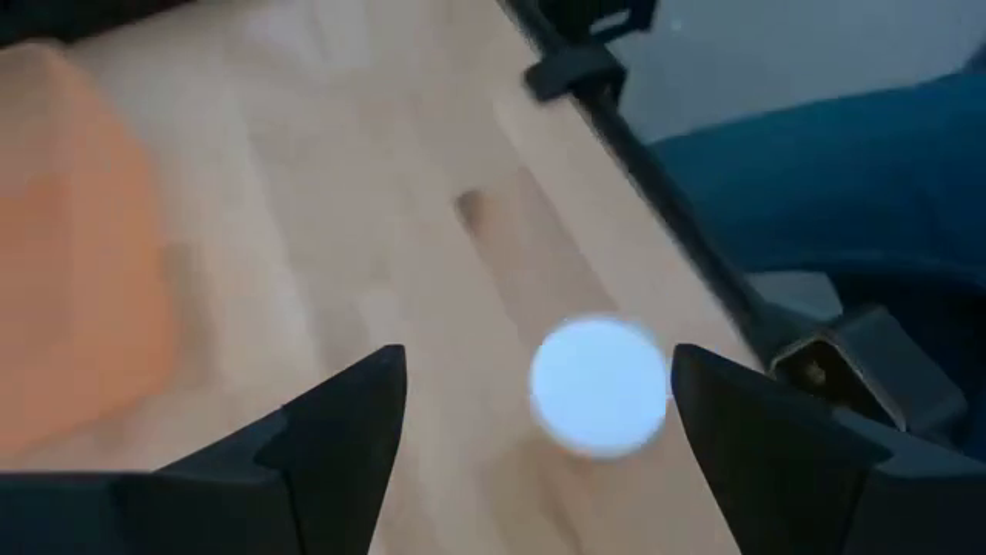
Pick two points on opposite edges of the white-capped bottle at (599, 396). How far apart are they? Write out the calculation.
Actual size ≈ 4.6 cm
Edge pixels: (599, 315), (599, 458)
Size in pixels = 458 - 315 = 143 px
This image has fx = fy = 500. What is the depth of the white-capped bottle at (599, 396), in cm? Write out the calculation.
Distance from the camera = focal length * actual size / size in pixels = 500 * 4.6 / 143 = 16.1 cm
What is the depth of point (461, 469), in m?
0.213
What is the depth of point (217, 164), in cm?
29.3
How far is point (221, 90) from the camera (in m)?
0.318
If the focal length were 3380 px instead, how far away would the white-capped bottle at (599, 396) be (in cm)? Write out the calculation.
Distance from the camera = focal length * actual size / size in pixels = 3380 * 4.6 / 143 = 108.7 cm
